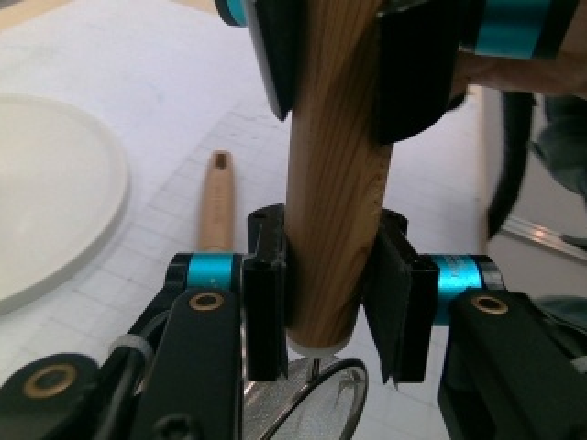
- Please give distance of the wooden handle at column 336, row 204 from the wooden stick at column 217, row 204.
[A] 7.8 inches
[B] 12.2 inches
[C] 19.0 inches
- A
- Depth to the surface at column 543, row 191, please.
[A] 56.6 inches
[B] 464.6 inches
[C] 114.2 inches
[D] 230.3 inches
- A
- the depth at the wooden handle at column 336, row 204?
[A] 3.2 inches
[B] 5.0 inches
- A
- What distance separates the surface at column 99, row 211 from the surface at column 136, row 158?
[A] 2.7 inches
[B] 1.8 inches
[C] 1.1 inches
- A
- Let me know the depth of the wooden stick at column 217, row 204.
[A] 20.9 inches
[B] 10.6 inches
- B
